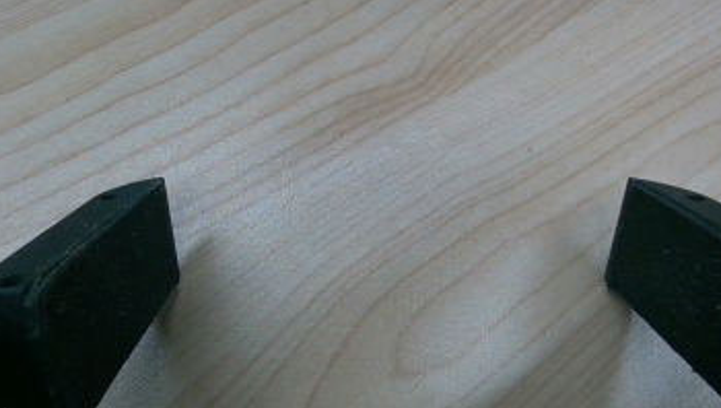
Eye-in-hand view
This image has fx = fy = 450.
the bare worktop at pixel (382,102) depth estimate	4.5 inches
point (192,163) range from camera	4.2 inches
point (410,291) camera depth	3.8 inches
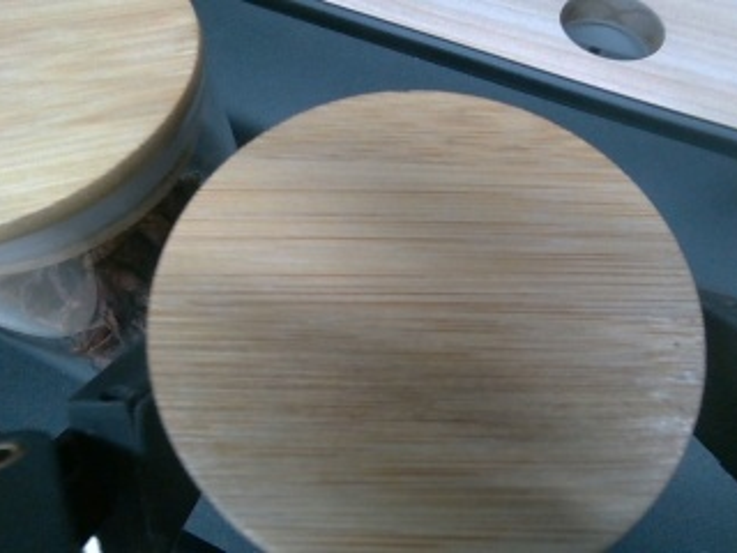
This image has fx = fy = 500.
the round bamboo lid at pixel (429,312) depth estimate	2.4 inches
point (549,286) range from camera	2.4 inches
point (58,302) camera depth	4.0 inches
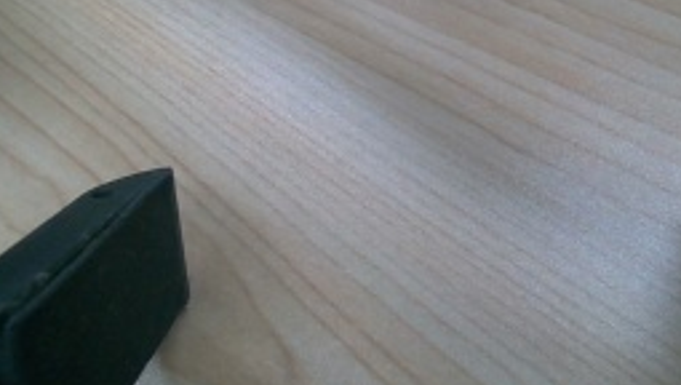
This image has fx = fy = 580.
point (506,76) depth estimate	4.4 inches
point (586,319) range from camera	3.6 inches
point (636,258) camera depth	3.7 inches
